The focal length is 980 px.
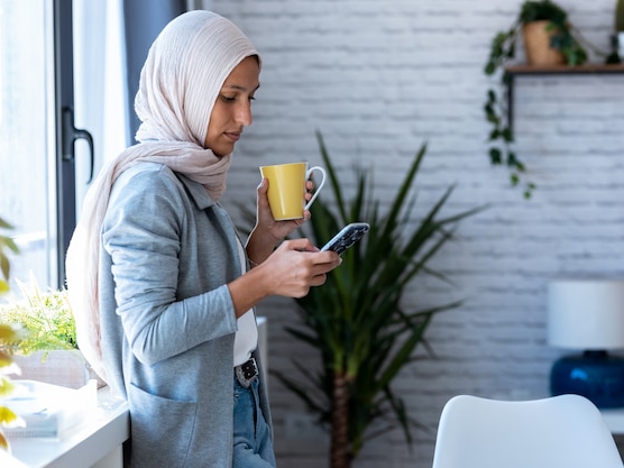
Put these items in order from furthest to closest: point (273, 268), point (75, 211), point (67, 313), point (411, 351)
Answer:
point (411, 351) → point (75, 211) → point (67, 313) → point (273, 268)

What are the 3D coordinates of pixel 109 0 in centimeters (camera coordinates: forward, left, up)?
(321, 66, 76)

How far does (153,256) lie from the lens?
1.62 m

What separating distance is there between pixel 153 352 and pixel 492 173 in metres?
2.87

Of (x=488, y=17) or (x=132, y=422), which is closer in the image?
(x=132, y=422)

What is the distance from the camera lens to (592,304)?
3858 mm

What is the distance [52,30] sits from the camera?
301 cm

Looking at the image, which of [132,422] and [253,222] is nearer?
[132,422]

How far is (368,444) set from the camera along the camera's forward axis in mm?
4304

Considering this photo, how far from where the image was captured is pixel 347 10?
4.28 meters

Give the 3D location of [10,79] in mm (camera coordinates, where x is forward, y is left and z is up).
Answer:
(2894, 888, 456)

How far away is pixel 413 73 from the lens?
428 cm

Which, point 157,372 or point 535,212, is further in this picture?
point 535,212

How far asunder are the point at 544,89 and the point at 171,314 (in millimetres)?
2995

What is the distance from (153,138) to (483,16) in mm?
2684

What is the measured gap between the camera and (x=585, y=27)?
4.21 m

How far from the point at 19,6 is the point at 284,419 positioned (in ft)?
7.15

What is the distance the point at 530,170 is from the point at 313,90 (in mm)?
1006

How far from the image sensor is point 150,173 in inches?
67.6

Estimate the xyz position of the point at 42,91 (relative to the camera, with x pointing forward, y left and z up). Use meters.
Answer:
(3.06, 0.84, 0.44)

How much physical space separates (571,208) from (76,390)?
2.89 meters

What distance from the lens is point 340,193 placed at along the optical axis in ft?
13.4

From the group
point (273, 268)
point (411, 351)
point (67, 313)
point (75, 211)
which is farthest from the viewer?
point (411, 351)
